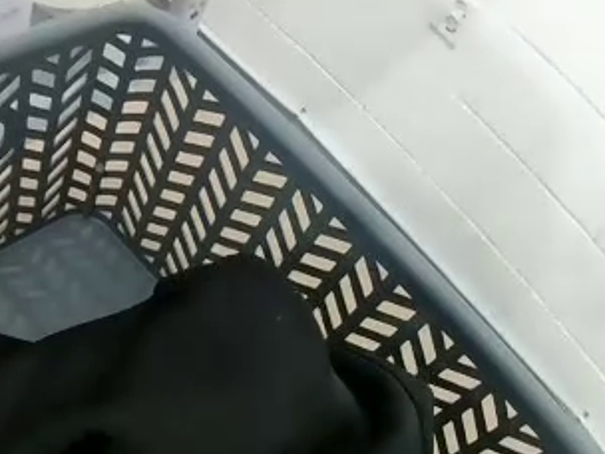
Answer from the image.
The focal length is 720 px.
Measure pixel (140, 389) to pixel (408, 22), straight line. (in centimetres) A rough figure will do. That's roughly 145 cm.
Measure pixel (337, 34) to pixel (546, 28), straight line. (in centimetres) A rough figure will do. That's roughly 51 cm.
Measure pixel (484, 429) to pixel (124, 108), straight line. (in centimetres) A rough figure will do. That's roughly 20 cm.
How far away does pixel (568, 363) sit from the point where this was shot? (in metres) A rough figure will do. I'd say 1.55 m.
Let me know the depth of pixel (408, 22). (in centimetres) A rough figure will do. About 149 cm from the camera.
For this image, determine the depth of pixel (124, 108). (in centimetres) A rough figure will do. It's about 31 cm away.
